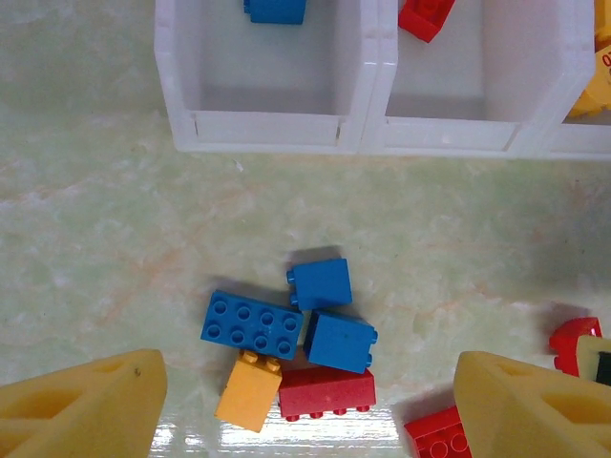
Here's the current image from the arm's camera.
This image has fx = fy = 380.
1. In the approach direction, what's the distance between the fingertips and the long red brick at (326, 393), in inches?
3.6 in
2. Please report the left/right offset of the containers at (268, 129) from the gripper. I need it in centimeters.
left 2.8 cm
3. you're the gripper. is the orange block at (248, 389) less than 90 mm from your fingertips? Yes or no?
no
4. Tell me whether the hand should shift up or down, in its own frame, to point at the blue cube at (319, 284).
down
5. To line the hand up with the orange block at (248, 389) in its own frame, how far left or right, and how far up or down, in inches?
left 1.5 in, down 5.3 in
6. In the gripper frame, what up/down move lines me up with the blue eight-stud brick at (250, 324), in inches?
down 4.2 in
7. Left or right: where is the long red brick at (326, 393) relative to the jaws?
right
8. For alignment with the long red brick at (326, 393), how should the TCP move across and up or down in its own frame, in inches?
right 0.4 in, down 5.6 in
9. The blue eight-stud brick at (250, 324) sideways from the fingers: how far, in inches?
left 1.6 in
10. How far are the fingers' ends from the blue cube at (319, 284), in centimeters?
16.8 cm
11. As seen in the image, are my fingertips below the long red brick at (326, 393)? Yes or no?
no
